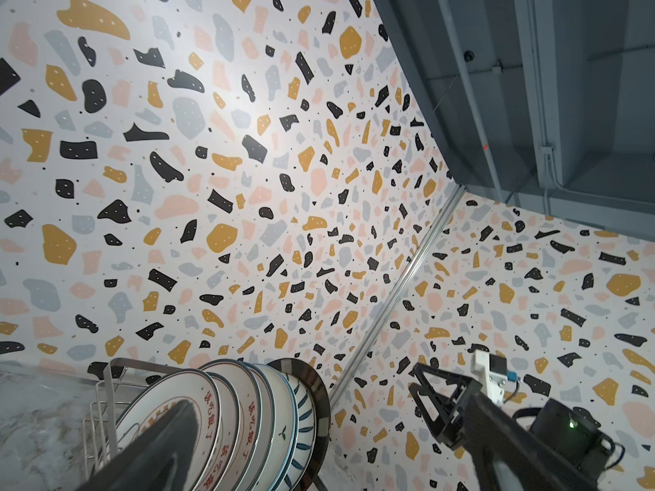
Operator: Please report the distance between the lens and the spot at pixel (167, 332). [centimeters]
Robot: approximately 58.4cm
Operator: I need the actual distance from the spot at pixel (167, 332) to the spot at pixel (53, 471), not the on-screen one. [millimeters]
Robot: approximately 263mm
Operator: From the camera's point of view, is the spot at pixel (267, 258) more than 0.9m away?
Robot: no
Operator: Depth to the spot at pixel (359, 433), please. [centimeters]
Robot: approximately 86.1cm
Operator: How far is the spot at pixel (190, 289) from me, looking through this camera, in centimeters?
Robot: approximately 58.9cm
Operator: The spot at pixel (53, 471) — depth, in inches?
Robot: approximately 13.3in
